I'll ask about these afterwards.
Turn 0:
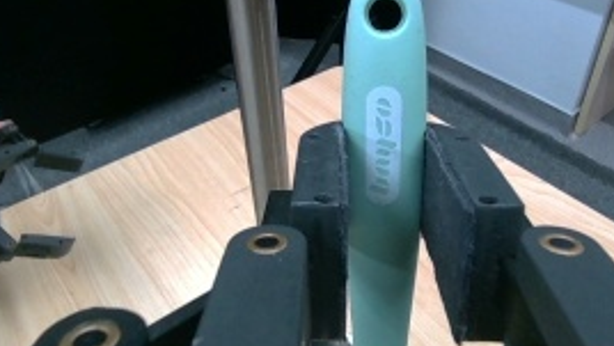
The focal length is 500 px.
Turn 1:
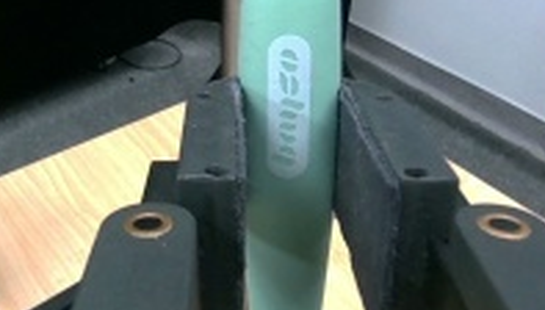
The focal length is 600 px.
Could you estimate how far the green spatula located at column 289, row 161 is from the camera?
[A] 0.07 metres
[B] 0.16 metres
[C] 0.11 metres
[C]
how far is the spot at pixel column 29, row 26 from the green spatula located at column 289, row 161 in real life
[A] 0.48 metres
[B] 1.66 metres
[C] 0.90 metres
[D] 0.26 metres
[B]
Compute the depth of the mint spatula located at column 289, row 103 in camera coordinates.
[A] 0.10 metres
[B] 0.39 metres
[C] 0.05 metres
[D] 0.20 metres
[A]
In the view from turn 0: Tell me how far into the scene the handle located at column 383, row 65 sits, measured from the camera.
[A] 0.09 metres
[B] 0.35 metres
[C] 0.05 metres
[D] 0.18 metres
[A]
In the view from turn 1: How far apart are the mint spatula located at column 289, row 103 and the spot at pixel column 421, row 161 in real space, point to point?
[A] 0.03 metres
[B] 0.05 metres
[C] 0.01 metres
[A]
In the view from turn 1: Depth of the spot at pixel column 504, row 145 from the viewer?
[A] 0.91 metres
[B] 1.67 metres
[B]
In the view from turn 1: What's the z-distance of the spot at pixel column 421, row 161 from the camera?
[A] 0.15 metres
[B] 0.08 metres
[B]
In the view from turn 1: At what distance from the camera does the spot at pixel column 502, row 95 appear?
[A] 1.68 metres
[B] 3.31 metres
[A]
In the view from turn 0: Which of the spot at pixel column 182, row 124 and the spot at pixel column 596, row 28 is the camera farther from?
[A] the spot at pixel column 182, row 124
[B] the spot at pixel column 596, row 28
[A]
